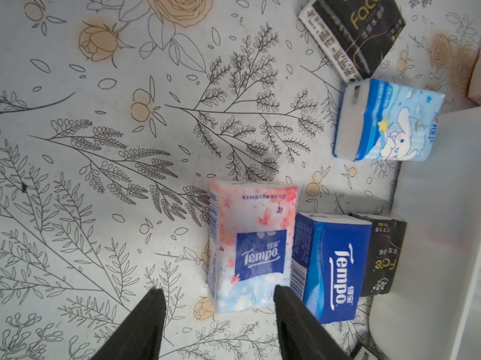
how much to move the arm left or right and up or down so it lines up with the black packet at [355, 29]
(in centimetres) Round it. Format: JSON Use signs: + is left and up.
Answer: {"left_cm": -9, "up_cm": 11}
how much to move the arm left or right and up or down so it lines up with the light blue cartoon packet at [387, 119]
(in centimetres) Round it. Format: JSON Use signs: + is left and up.
Answer: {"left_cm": -12, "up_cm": 6}
Advance the TCP 10 centimetres along its approach direction: would it remain short of the light blue cartoon packet at [387, 119]? Format: JSON
Answer: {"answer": false}
